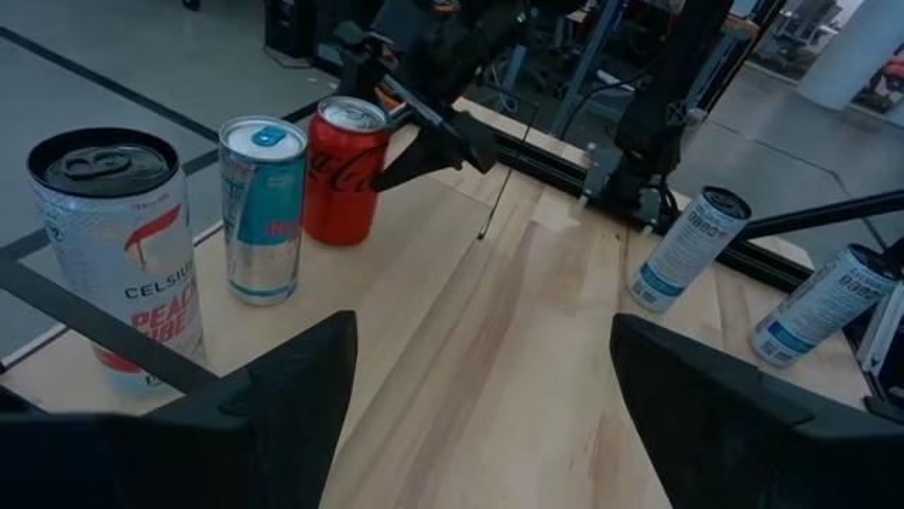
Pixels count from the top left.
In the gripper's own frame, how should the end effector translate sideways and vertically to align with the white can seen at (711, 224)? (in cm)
right: 25.5 centimeters and down: 7.2 centimeters
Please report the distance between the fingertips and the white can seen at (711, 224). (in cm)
44.9 centimeters
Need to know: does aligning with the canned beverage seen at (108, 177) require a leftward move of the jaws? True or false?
true
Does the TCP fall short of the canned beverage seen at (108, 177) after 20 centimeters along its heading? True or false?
false
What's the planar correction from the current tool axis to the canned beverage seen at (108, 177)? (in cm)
left: 16.1 centimeters and up: 2.2 centimeters
